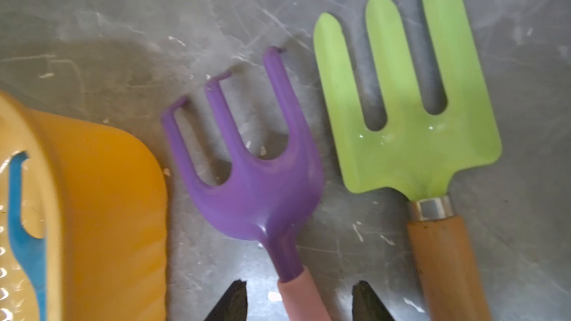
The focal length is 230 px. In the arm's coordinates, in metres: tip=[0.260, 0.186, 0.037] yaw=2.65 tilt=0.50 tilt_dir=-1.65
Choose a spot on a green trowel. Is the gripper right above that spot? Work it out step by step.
Green trowel: at (409, 157)
Going straight down, the gripper lands at: (301, 274)
Error right in the image ≈ 0.051 m
Error up in the image ≈ 0.053 m
Image right, in the arm's axes = (cos(yaw), sin(yaw)) = (cos(2.65), sin(2.65)) = (-0.882, 0.472)
Image up, in the arm's axes = (-sin(yaw), cos(yaw)) = (-0.472, -0.882)
Move = error right × image right + error up × image up = 0.051 × (-0.882, 0.472) + 0.053 × (-0.472, -0.882) = (-0.070, -0.023) m
New position = tip + move = (0.260, 0.186) + (-0.070, -0.023) = (0.190, 0.163) m
Length of the move = √((-0.070)² + (-0.023)²) = 0.074 m
Lined up (within 0.02 m)? 0.074 ≥ 0.02, so no
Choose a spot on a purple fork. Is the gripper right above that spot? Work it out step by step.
Purple fork: at (260, 206)
Going straight down, the gripper lands at: (301, 274)
Error right in the image ≈ -0.018 m
Error up in the image ≈ 0.031 m
Image right, in the arm's axes = (cos(yaw), sin(yaw)) = (cos(2.65), sin(2.65)) = (-0.882, 0.472)
Image up, in the arm's axes = (-sin(yaw), cos(yaw)) = (-0.472, -0.882)
Move = error right × image right + error up × image up = -0.018 × (-0.882, 0.472) + 0.031 × (-0.472, -0.882) = (0.001, -0.036) m
New position = tip + move = (0.260, 0.186) + (0.001, -0.036) = (0.261, 0.150) m
Length of the move = √(0.001² + (-0.036)²) = 0.036 m
Lined up (within 0.02 m)? 0.036 ≥ 0.02, so no
